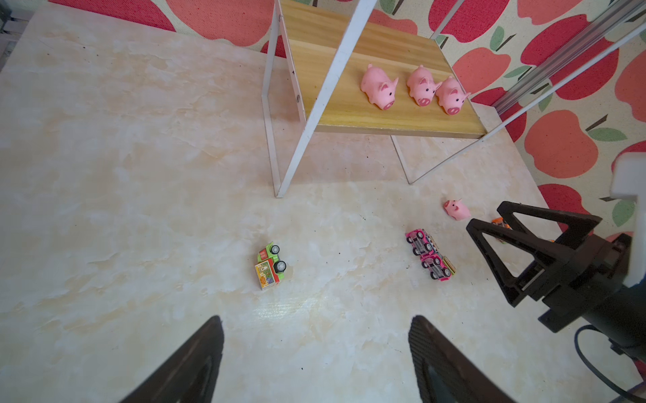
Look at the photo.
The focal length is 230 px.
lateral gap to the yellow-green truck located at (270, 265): left by 62 mm
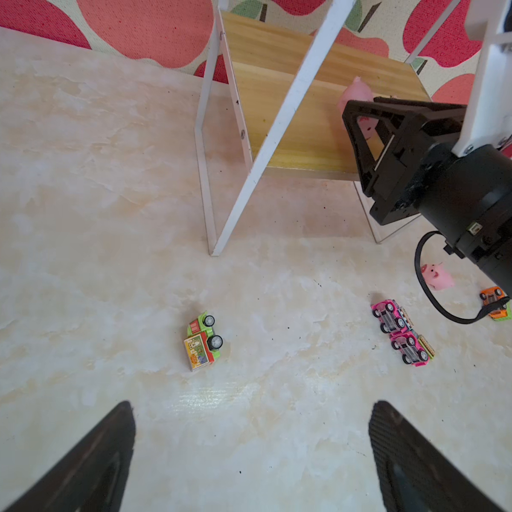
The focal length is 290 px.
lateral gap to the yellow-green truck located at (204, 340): left by 52 mm
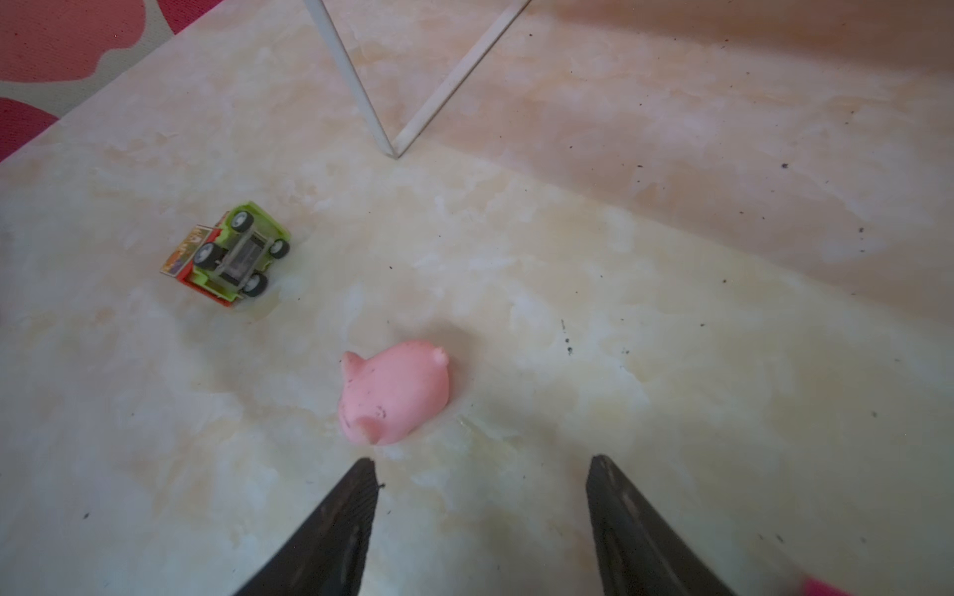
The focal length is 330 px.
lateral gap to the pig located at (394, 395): left by 32 mm
